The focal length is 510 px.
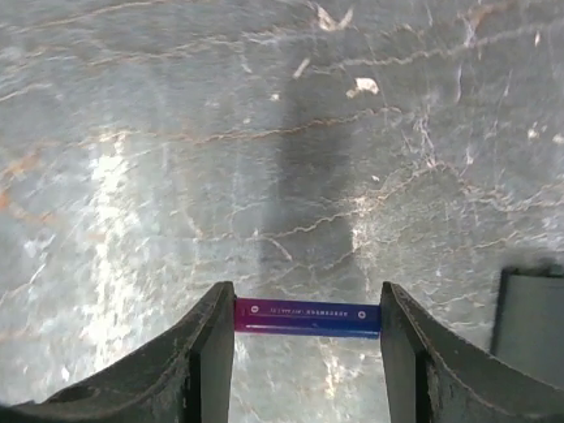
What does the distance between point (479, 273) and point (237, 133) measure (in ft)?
0.34

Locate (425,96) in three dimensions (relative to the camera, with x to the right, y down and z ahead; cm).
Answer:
(5.1, -4.0, 17.9)

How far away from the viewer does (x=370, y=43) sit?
175 millimetres

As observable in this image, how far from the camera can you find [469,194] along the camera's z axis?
0.18 metres

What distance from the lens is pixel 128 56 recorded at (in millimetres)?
174

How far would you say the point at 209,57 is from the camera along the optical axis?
0.17 m

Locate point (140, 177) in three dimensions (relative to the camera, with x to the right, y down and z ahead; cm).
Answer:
(-4.9, -1.2, 18.1)

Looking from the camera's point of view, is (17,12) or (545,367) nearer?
(17,12)

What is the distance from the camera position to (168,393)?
0.251ft

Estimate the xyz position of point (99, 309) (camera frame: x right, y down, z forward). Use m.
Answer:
(-0.066, 0.036, 0.189)

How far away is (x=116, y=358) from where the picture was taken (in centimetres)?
19.2

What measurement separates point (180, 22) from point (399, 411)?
0.450ft

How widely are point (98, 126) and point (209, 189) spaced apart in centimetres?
4.2

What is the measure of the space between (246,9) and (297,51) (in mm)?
21

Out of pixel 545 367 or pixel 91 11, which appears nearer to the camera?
pixel 91 11

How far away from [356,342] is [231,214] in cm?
6.9

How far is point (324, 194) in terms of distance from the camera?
18.4 centimetres

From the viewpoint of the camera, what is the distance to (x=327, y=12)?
0.17 m

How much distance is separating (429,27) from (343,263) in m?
0.09

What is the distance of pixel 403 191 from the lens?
184 millimetres
